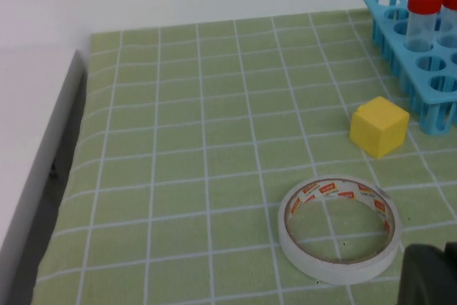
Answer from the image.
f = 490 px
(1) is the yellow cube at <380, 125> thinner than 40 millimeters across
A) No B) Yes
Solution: A
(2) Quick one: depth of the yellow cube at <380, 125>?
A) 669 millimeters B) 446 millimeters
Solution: B
